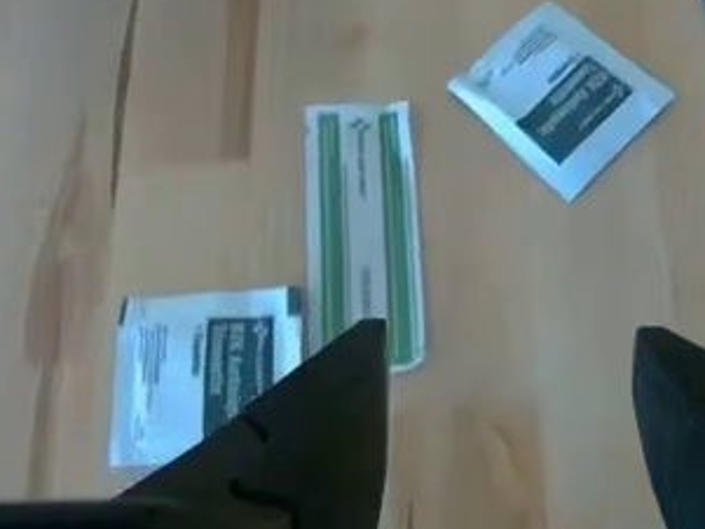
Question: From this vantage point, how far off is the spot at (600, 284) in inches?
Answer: 8.8 inches.

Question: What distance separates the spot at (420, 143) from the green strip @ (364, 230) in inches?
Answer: 1.4 inches.

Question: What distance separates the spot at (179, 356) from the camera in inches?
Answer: 9.2 inches.

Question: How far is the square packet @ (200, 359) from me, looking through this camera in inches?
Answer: 9.2 inches.

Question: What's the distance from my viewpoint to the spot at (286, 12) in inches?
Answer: 10.4 inches.

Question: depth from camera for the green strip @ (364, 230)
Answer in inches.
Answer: 9.4 inches.

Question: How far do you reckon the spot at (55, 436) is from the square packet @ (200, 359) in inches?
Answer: 1.8 inches.

